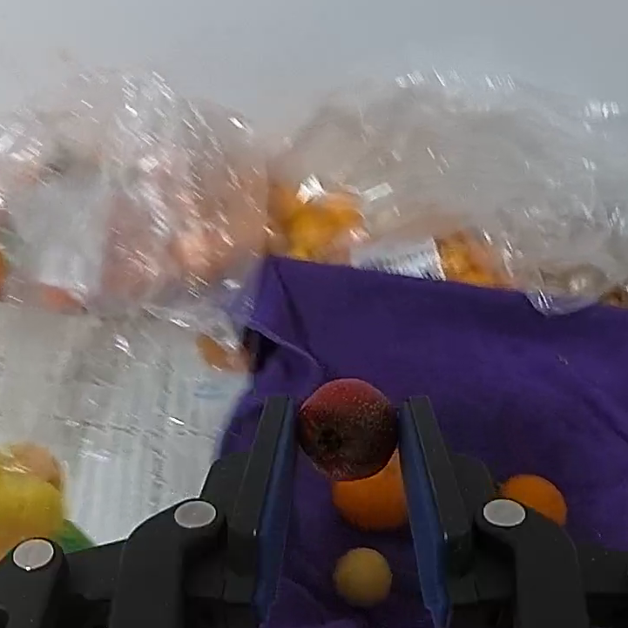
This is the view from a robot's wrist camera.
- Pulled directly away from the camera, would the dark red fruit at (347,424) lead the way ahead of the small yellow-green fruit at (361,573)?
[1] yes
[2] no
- 2
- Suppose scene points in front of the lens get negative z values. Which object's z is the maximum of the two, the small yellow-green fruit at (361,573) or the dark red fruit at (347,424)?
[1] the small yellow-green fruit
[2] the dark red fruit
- 2
